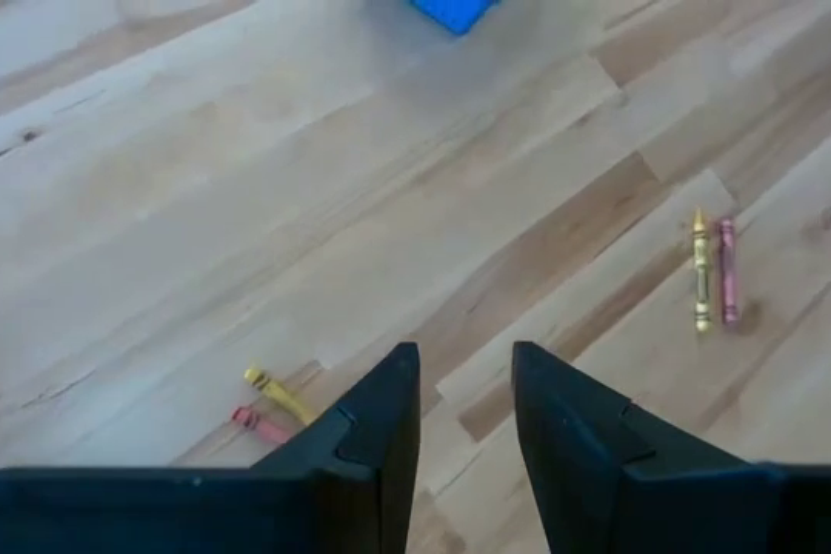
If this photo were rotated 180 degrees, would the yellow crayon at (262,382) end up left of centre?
no
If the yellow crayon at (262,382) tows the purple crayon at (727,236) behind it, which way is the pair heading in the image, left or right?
left
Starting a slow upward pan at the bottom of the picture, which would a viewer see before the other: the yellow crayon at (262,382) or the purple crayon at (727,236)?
the yellow crayon
